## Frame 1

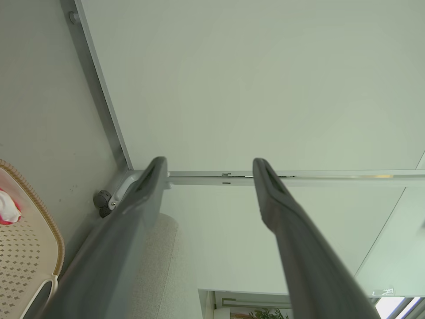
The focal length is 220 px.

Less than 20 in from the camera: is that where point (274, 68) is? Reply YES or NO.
NO

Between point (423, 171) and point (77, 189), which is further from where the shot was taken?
point (423, 171)

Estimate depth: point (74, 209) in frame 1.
26.7 in

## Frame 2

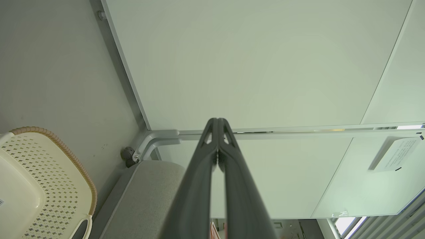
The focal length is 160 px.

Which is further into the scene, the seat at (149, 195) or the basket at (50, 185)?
the seat

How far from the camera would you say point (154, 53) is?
27.2 in

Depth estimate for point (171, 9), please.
23.4 in

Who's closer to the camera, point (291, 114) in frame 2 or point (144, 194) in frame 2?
point (144, 194) in frame 2

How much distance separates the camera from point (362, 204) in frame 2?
49.6 in

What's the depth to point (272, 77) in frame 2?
28.4 in

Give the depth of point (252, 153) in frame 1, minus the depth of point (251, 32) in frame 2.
8.6 in

